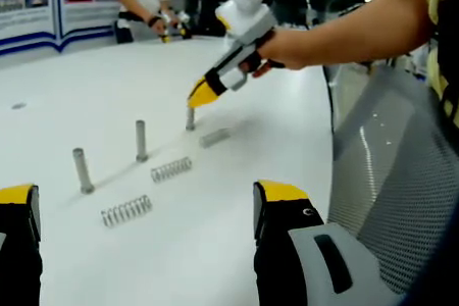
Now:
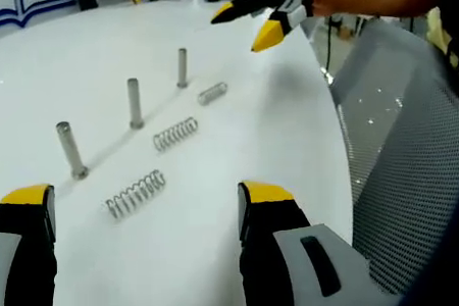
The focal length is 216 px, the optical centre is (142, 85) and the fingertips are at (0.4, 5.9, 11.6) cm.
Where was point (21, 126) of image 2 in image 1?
[46, 146]
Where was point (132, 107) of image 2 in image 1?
[138, 144]
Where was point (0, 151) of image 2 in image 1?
[25, 163]
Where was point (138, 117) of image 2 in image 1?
[143, 152]
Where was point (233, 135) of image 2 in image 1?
[227, 175]
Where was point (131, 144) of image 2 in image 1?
[134, 173]
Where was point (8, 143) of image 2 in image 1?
[33, 157]
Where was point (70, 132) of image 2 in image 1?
[83, 156]
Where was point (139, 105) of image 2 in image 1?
[144, 143]
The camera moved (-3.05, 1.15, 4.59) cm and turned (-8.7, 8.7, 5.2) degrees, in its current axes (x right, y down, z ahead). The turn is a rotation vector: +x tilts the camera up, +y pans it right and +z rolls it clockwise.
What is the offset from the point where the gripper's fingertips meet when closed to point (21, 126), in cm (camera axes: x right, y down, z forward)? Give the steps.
Same point in image 1: (46, 146)
Lens distortion: too large to triangulate
Estimated depth ≈ 24.7 cm
Right of the camera ≈ -15.7 cm
Down from the camera ≈ 5.4 cm
From the fingertips = (right, down, depth) − fingertips = (-15.7, 5.4, 24.7) − (0.4, 5.9, 11.6) = (-16.1, -0.5, 13.1) cm
Would closing now pinch that exact spot? no
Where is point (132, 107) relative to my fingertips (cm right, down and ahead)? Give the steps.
Same point in image 1: (138, 144)
Lens distortion: small
Corrected for the turn = (138, 144) rotated by (8.7, -8.7, -5.2) degrees = (109, 112)
Disparity in x = 109 − 132 = -23 px
Pixels from centre = 109 − 142 = -33 px
Depth = (focal length × move right − pixels from centre × move ahead) ÷ disparity = (216 × (-3.05) − (-33) × 4.59) ÷ (-23) = (-658.8 − (-151.47)) ÷ (-23) = -507.33 ÷ (-23) = 22.1 cm
Right of the camera = (x − centre x) × depth ÷ focal length = (132 − 142) × 22.1 ÷ 216 = -1.0 cm
Down from the camera = (y − centre y) × depth ÷ focal length = (107 − 85) × 22.1 ÷ 216 = 2.3 cm
From the fingertips = (right, down, depth) − fingertips = (-1.0, 2.3, 22.1) − (0.4, 5.9, 11.6) = (-1.4, -3.6, 10.5) cm
Would closing now pinch that exact spot? no
